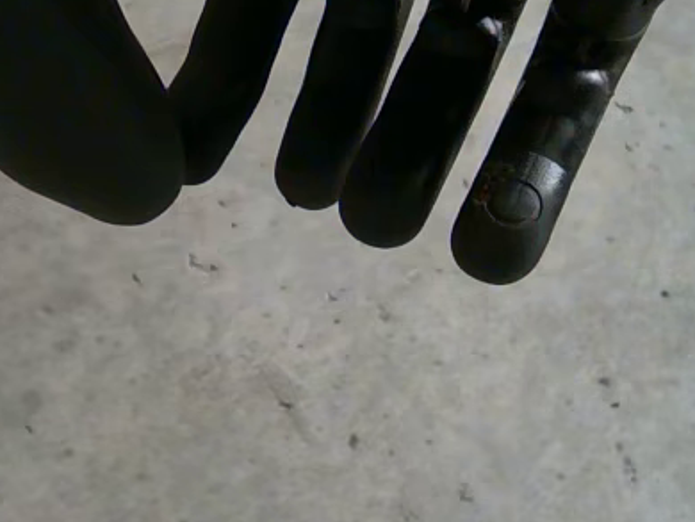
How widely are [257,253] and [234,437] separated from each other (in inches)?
6.03

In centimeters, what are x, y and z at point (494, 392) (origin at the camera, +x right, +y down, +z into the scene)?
(13.0, 11.8, 64.2)

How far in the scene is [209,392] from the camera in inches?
21.48

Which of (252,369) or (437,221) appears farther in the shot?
(437,221)

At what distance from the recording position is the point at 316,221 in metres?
0.62

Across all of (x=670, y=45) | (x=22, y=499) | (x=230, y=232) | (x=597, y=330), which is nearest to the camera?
(x=22, y=499)

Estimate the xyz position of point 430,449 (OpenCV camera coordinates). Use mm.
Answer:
(69, 160, 603)

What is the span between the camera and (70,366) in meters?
0.51

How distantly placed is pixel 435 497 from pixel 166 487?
0.22m

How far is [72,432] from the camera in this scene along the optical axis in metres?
0.50

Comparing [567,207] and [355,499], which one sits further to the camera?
[567,207]

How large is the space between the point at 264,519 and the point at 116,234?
0.25 meters

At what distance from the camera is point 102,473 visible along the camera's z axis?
0.50 metres

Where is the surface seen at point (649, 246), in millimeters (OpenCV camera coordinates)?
(313, -15, 760)

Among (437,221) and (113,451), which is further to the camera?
(437,221)

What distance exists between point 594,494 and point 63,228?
51.7cm

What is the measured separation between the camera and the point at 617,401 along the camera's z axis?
0.69 meters

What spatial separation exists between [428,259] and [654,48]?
0.42m

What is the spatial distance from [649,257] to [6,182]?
2.050ft

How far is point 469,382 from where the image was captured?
0.64 meters

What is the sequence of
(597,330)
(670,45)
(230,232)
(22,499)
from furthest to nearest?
(670,45)
(597,330)
(230,232)
(22,499)

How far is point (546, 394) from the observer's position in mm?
662

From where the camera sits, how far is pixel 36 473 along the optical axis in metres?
0.48
